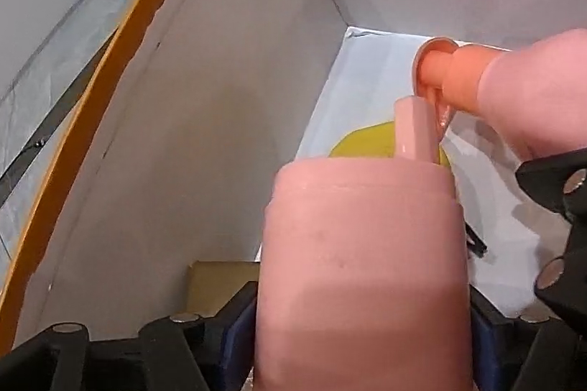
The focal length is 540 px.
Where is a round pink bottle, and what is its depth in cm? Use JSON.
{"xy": [361, 303], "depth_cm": 10.8}
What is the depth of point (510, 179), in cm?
19.5
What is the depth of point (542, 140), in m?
0.135
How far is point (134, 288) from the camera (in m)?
0.152
